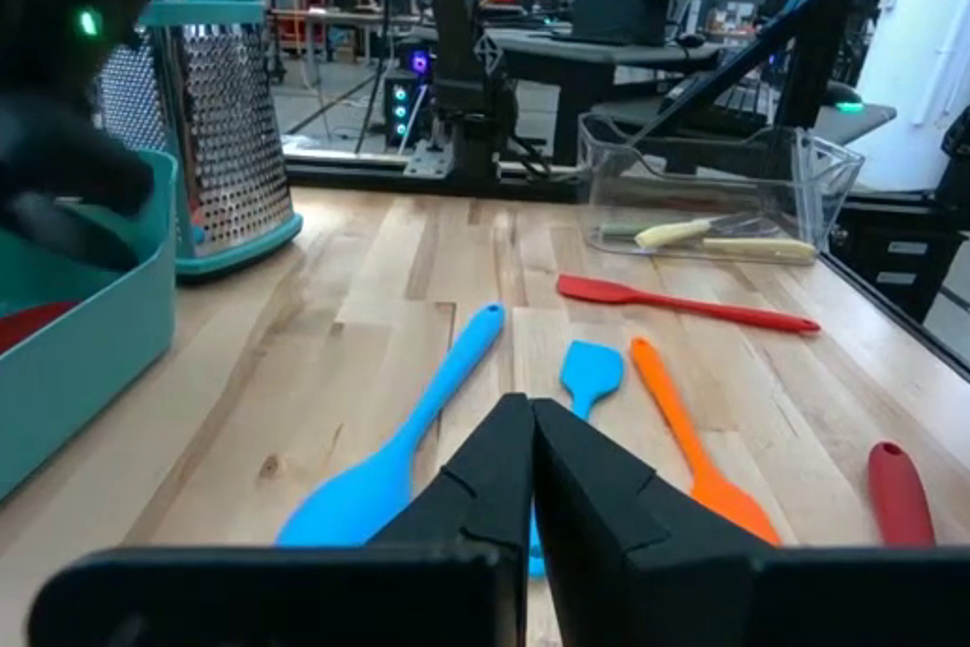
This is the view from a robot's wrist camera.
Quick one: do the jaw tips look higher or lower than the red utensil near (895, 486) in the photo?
Higher
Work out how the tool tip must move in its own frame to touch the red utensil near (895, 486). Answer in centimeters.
20.0 cm right, 12.7 cm down, 15.7 cm forward
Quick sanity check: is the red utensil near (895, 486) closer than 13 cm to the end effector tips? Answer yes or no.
No
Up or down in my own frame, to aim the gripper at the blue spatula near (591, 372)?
Down
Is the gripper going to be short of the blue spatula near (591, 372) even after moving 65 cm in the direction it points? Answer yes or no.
No
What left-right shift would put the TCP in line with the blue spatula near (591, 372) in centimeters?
6.6 cm right
